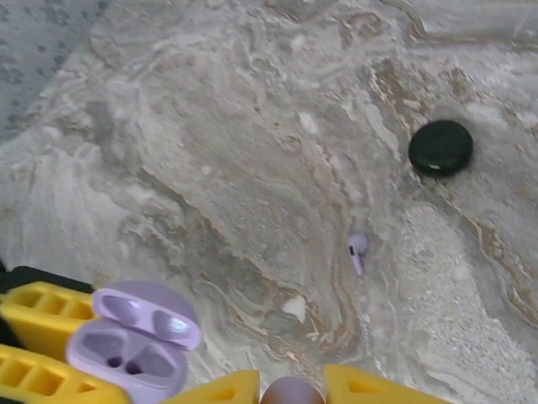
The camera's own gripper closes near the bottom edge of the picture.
(1) Which of the lavender charging case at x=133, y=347 or the lavender earbud at x=357, y=241 is nearest the gripper's fingertips? Use a full sentence.
Solution: In the comparison of the lavender charging case and the lavender earbud at x=357, y=241, the gripper's nearest is the lavender charging case.
(2) In the direction the fingers point, how far is the small black round puck ahead of the jaws? Use cm. Use a full sentence.
Solution: Moving straight along its axis, the tool tip reaches the level of the small black round puck after 26.3 cm.
(3) Would the gripper have to move left or right to meet the small black round puck? Use a full sentence.
Solution: Compared with the jaws, the small black round puck is off to the right.
